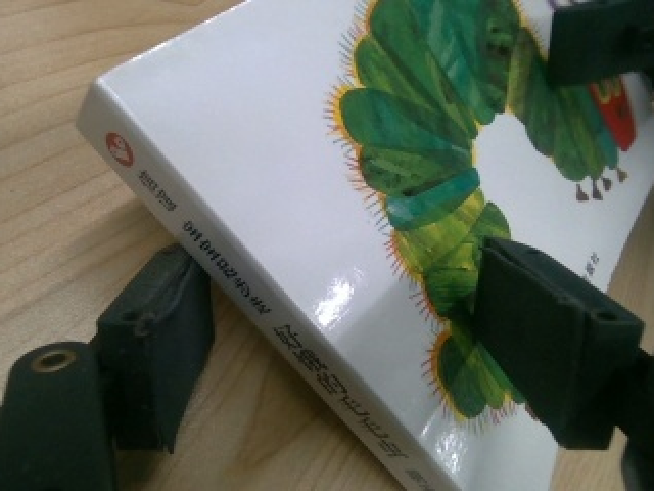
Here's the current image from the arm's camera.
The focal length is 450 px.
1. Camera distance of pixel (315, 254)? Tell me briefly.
The range from the camera to pixel (315, 254) is 3.2 in.
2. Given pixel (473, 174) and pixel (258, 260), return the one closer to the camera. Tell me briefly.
Comparing pixel (473, 174) with pixel (258, 260), the nearer to the camera is pixel (258, 260).
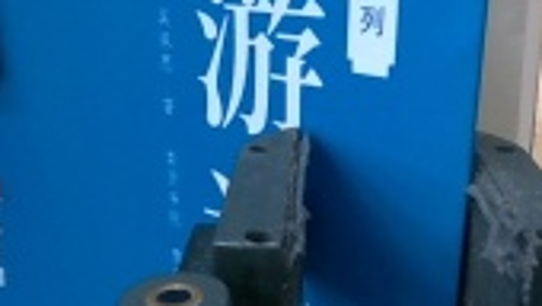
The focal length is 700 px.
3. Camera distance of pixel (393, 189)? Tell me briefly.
The range from the camera to pixel (393, 189) is 3.7 in.
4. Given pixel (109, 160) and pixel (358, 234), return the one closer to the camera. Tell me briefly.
Comparing pixel (109, 160) with pixel (358, 234), the nearer to the camera is pixel (358, 234).
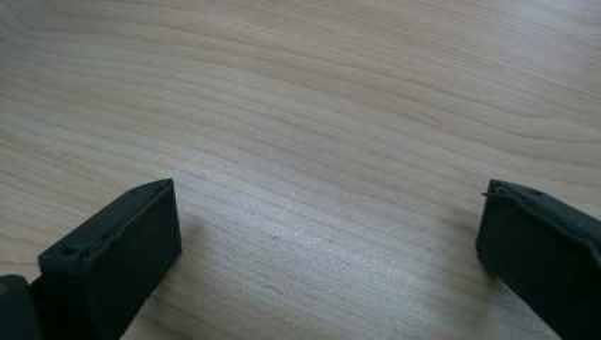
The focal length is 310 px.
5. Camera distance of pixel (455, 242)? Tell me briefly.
The range from the camera to pixel (455, 242) is 3.8 in.
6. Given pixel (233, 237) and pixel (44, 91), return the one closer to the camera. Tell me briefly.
Comparing pixel (233, 237) with pixel (44, 91), the nearer to the camera is pixel (233, 237).
